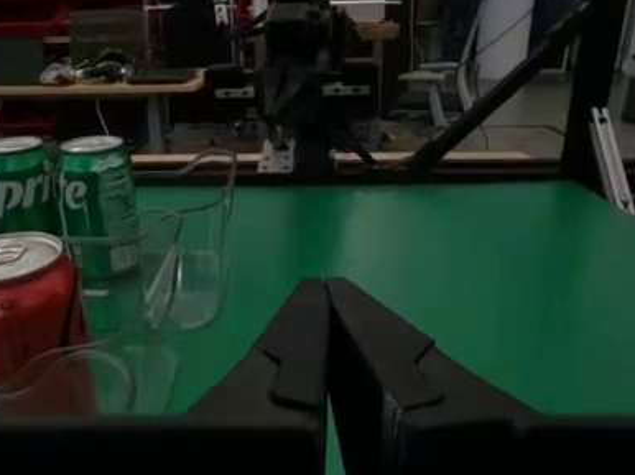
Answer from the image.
(1) Suppose another picture is butted against this photo's left edge. Is the green can at [96, 184] nearer that shared border than the opposite edge?
[A] yes
[B] no
Solution: A
(2) Would the horizontal pixel coordinate of the centre be smaller than that of the green can at [96, 184]?
[A] no
[B] yes
Solution: A
